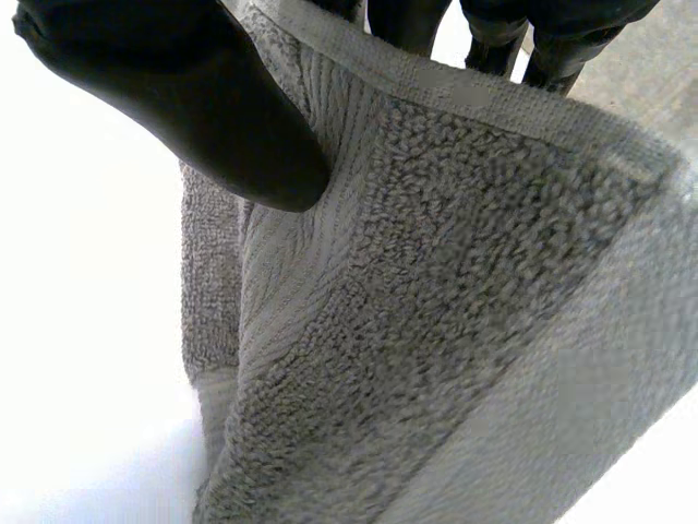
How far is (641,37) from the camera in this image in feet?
1.947

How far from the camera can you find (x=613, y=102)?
62.7cm

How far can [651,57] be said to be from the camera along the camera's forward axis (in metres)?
0.585

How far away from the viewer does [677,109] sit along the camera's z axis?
56.3 centimetres

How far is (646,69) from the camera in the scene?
1.937 feet
